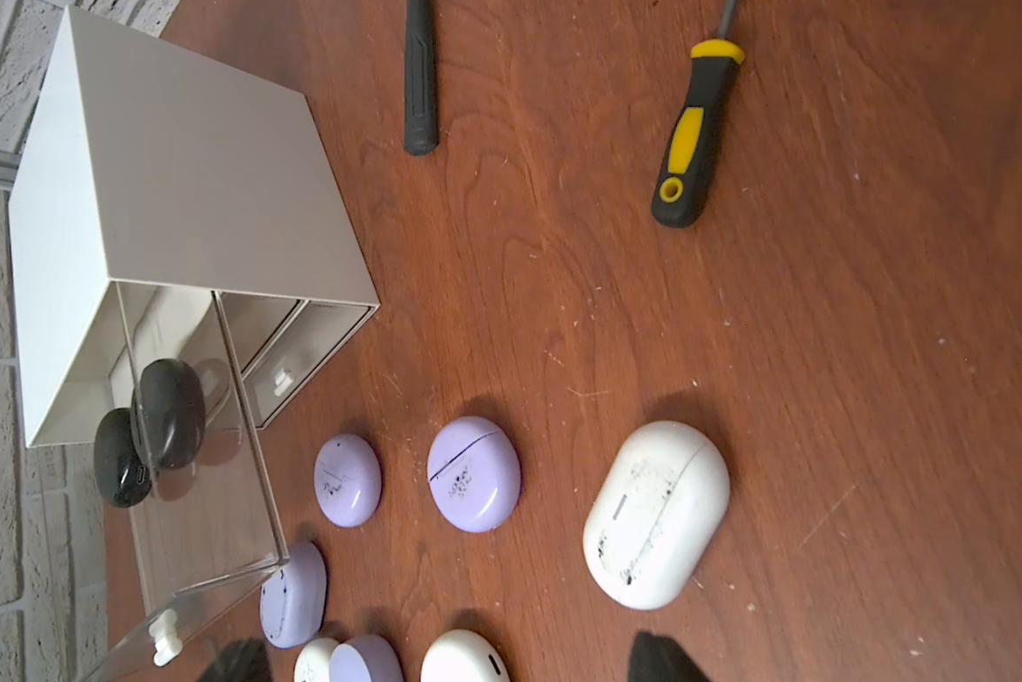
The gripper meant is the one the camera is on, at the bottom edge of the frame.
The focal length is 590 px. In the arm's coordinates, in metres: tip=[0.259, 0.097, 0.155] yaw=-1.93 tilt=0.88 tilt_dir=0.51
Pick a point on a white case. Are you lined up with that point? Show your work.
White case: pixel (653, 517)
Spot straight below the gripper: (747, 517)
Gap right in the image ≈ -0.023 m
Gap up in the image ≈ 0.001 m
Image right, in the arm's axes = (cos(yaw), sin(yaw)) = (cos(-1.93), sin(-1.93)) = (-0.352, -0.936)
Image up, in the arm's axes = (-sin(yaw), cos(yaw)) = (0.936, -0.352)
Move = gap right × image right + gap up × image up = -0.023 × (-0.352, -0.936) + 0.001 × (0.936, -0.352) = (0.009, 0.021) m
Target = tip + move = (0.259, 0.097) + (0.009, 0.021) = (0.268, 0.118) m
Length of the move = √(0.009² + 0.021²) = 0.023 m
Lined up (within 0.02 m)? 0.023 ≥ 0.02, so no
